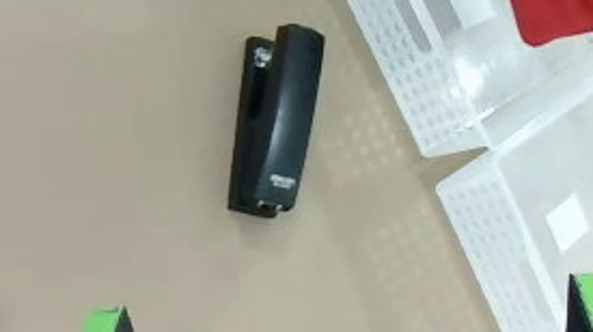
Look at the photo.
Question: Can you estimate how long the black stapler is? No need to be exact. Say it as you would aloud.
Answer: one hundred eighteen millimetres

